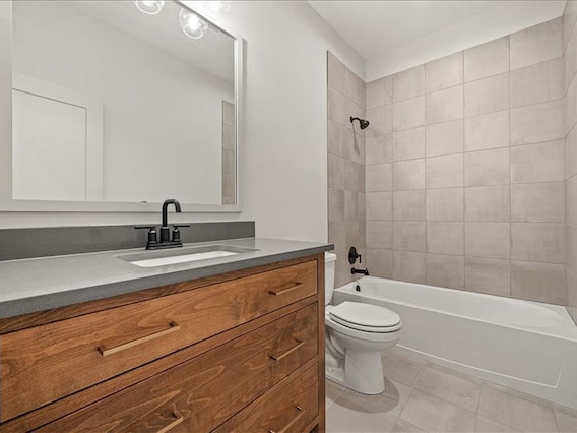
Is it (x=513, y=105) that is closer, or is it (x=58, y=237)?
(x=58, y=237)

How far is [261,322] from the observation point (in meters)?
1.00

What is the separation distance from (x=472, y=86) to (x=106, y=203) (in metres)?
2.87

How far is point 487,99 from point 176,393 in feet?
9.71

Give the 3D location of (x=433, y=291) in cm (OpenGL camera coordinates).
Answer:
(126, -65, -266)

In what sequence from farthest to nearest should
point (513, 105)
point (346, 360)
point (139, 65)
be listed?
point (513, 105)
point (346, 360)
point (139, 65)

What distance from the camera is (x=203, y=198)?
1532 mm

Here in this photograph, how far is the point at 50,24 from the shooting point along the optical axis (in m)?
1.02

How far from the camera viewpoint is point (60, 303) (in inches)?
21.2

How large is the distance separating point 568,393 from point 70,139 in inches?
108

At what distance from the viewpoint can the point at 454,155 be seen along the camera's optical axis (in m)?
2.66

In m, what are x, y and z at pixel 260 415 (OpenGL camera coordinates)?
(-0.10, -0.67, -1.00)

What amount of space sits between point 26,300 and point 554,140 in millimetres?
3049

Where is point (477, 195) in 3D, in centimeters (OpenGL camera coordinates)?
(157, 17, -255)

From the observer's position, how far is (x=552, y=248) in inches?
89.2

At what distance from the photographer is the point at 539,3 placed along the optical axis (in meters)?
2.29

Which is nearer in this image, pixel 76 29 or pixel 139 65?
pixel 76 29

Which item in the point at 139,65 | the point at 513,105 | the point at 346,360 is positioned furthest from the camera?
the point at 513,105

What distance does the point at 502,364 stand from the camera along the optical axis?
1.94 metres

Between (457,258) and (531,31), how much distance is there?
1.84 m

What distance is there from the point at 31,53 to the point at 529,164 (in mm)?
3031

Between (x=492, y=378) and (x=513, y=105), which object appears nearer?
(x=492, y=378)

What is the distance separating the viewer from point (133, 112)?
4.11ft
